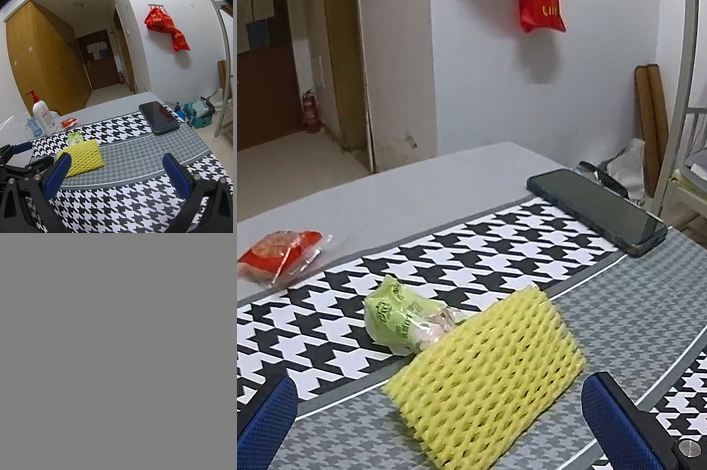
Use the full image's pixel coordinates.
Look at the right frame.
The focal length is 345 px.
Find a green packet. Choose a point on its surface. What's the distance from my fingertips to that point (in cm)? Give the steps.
Where the fingertips would meet: at (438, 364), depth ≈ 13.1 cm
Green packet: at (399, 316), depth ≈ 20.4 cm
Ahead = object depth - fingertip depth = 20.4 - 13.1 = 7.3 cm
Right of the fingertips ≈ -2.3 cm
Down from the fingertips ≈ -1.0 cm
Distance = √(ahead² + right² + down²) = √(7.3² + (-2.3)² + (-1.0)²) = 7.7 cm
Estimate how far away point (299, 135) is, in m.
3.169
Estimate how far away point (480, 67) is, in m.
1.157
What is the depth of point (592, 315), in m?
0.242
